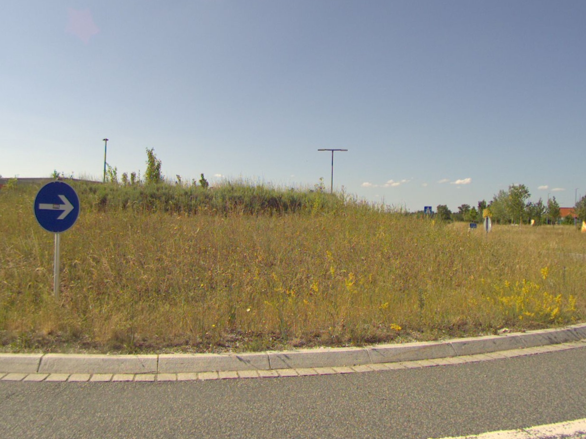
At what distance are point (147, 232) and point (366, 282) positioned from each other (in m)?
3.99

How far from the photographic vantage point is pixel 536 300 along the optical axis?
6980 millimetres

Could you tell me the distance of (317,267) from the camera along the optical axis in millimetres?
7769

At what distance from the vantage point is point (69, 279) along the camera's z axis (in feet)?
21.4

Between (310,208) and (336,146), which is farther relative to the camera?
(336,146)

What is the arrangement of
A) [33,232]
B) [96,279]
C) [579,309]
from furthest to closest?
[33,232] > [579,309] > [96,279]

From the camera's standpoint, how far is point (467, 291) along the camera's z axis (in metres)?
6.95

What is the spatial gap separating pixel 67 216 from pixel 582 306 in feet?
23.3

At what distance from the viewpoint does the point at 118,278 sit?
6.64 meters

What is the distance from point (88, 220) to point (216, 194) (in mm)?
3739

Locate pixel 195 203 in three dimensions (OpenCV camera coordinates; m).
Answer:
(-2.32, -0.37, 10.90)

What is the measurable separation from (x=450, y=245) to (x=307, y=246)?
157 inches

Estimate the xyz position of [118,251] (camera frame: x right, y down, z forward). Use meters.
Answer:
(-2.89, 0.51, 7.49)

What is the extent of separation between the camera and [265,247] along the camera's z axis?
844 centimetres

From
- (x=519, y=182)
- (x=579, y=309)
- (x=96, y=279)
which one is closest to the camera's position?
(x=96, y=279)

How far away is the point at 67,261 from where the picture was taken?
7.03 meters

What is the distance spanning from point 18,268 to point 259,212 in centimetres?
602

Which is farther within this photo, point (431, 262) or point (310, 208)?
point (310, 208)

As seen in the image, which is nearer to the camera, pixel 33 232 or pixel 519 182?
pixel 33 232

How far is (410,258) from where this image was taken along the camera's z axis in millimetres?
9299

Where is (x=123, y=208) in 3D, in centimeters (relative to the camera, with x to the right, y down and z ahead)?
(-366, -23, 972)

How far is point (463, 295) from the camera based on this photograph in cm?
713

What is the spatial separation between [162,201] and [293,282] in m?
5.33
